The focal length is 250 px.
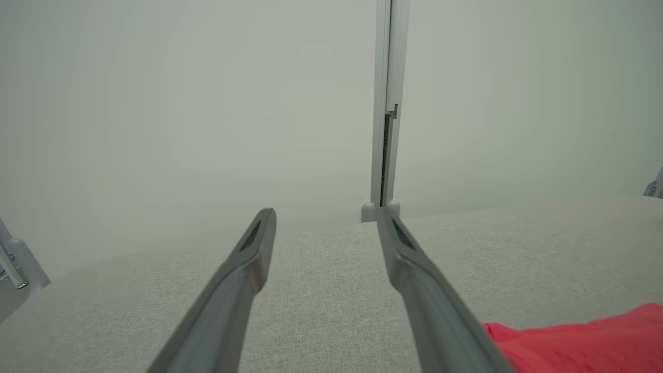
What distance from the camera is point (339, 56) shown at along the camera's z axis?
0.568 m

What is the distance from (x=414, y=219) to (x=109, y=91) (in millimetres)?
692

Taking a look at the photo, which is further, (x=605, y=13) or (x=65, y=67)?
(x=605, y=13)

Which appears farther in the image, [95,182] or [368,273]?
[95,182]

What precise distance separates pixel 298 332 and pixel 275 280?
0.076 m

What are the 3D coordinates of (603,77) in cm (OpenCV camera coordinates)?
(74.9, -33.5, 65.1)

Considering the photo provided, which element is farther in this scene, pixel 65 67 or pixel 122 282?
pixel 65 67

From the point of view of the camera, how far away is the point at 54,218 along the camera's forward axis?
2.089 ft

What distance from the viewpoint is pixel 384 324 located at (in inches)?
8.79

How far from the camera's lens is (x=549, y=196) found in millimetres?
805

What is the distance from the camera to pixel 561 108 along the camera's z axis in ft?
2.225

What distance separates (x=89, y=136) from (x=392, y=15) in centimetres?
74.8

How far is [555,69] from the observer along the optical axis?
2.064ft

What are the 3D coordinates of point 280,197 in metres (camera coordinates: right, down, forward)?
(-0.141, -0.004, 0.698)

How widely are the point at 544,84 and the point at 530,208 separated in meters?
0.446

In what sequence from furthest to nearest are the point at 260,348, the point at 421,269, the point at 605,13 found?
the point at 605,13, the point at 260,348, the point at 421,269

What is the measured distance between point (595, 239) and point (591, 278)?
109 mm

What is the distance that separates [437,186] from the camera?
29.27 inches

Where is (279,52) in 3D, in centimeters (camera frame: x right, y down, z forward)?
(-11.3, -32.2, 55.0)

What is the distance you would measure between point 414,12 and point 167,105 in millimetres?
591

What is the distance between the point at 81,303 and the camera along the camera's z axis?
0.898ft

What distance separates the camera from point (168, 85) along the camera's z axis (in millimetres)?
548

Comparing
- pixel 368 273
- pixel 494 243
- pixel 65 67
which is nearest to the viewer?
pixel 368 273
